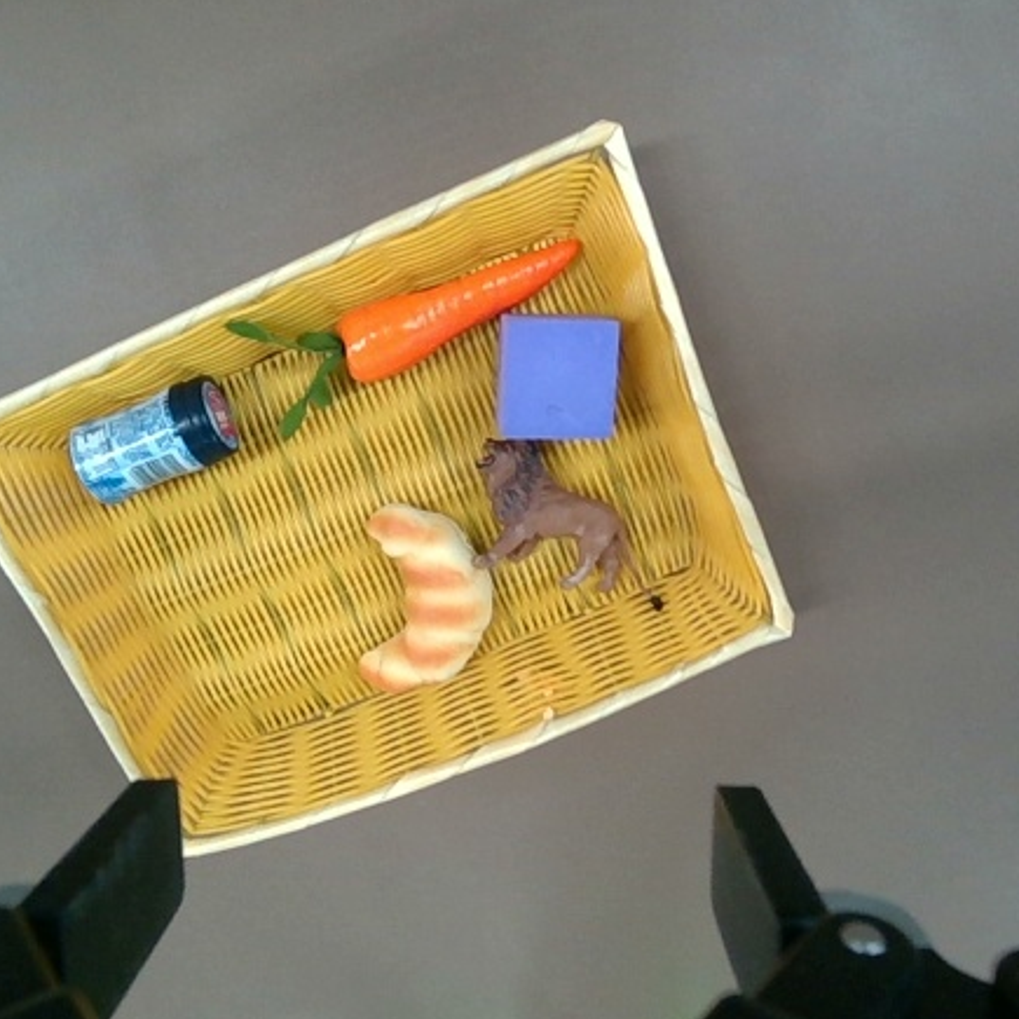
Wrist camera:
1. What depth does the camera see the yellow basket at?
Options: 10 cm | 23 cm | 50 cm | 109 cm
50 cm
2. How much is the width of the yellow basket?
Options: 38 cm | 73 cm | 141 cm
38 cm
